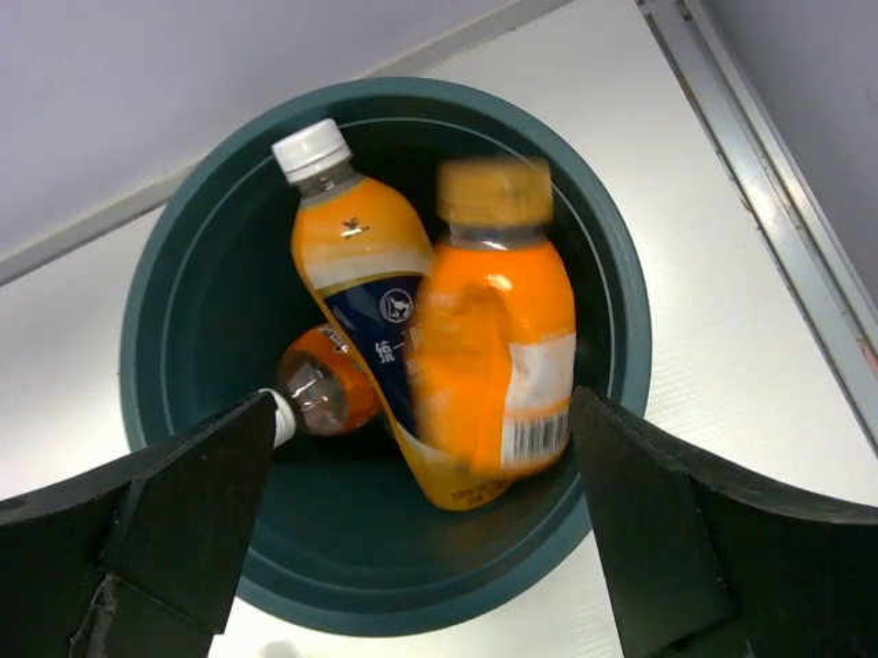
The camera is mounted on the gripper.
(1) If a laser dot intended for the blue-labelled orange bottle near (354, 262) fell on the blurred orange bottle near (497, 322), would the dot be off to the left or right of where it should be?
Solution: Right.
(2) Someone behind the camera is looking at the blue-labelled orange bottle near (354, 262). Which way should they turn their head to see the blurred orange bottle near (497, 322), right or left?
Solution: Right.
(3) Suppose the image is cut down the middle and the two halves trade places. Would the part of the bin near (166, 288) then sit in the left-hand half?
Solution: No.
